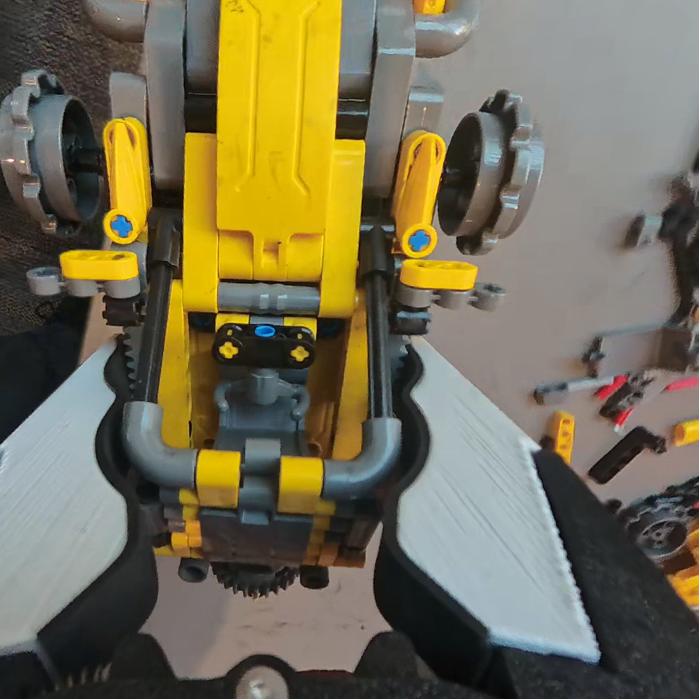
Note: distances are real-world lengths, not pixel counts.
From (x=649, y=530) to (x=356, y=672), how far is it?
0.323m

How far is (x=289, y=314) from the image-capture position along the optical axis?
4.51 inches

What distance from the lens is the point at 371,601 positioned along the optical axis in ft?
1.057

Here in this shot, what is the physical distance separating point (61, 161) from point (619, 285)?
25.2 cm

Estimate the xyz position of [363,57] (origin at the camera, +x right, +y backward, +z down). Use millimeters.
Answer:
(1, -110, -61)

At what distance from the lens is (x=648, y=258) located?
26.3cm

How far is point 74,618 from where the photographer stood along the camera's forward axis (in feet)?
0.180

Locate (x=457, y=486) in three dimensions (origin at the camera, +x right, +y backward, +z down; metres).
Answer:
(0.017, -0.086, 0.024)

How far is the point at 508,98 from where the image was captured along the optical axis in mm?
118

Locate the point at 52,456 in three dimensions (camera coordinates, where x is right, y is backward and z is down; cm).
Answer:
(-5.5, -7.9, 2.0)

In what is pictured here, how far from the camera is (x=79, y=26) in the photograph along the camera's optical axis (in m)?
0.717

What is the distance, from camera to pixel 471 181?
0.387ft

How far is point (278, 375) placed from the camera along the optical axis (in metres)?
0.118

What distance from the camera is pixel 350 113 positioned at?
0.368 ft
